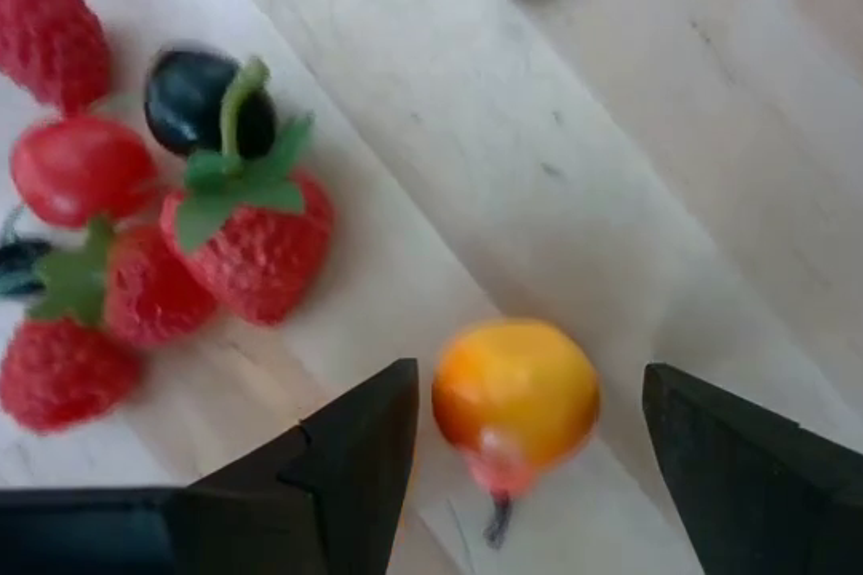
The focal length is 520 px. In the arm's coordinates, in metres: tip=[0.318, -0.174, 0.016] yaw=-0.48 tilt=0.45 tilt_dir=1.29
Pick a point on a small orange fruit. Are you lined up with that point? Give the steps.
Small orange fruit: pixel (515, 393)
Spot straight below the gripper: (533, 382)
Error right in the picture ≈ -0.003 m
Error up in the picture ≈ 0.000 m
Picture right, in the arm's axes = (cos(yaw), sin(yaw)) = (cos(-0.48), sin(-0.48)) = (0.887, -0.462)
Picture up, in the arm's axes = (-sin(yaw), cos(yaw)) = (0.462, 0.887)
Move = error right × picture right + error up × picture up = -0.003 × (0.887, -0.462) + 0.000 × (0.462, 0.887) = (-0.003, 0.001) m
New position = tip + move = (0.318, -0.174) + (-0.003, 0.001) = (0.315, -0.173) m
Length of the move = √((-0.003)² + 0.001²) = 0.003 m
Lined up (within 0.02 m)? 0.003 < 0.02, so yes
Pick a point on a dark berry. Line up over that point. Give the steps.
Dark berry: pixel (198, 98)
Spot straight below the gripper: (533, 382)
Error right in the picture ≈ -0.065 m
Error up in the picture ≈ 0.056 m
Picture right, in the arm's axes = (cos(yaw), sin(yaw)) = (cos(-0.48), sin(-0.48)) = (0.887, -0.462)
Picture up, in the arm's axes = (-sin(yaw), cos(yaw)) = (0.462, 0.887)
Move = error right × picture right + error up × picture up = -0.065 × (0.887, -0.462) + 0.056 × (0.462, 0.887) = (-0.032, 0.080) m
New position = tip + move = (0.318, -0.174) + (-0.032, 0.080) = (0.286, -0.094) m
Length of the move = √((-0.032)² + 0.080²) = 0.086 m
Already lined up (within 0.02 m)? 0.086 ≥ 0.02, so no
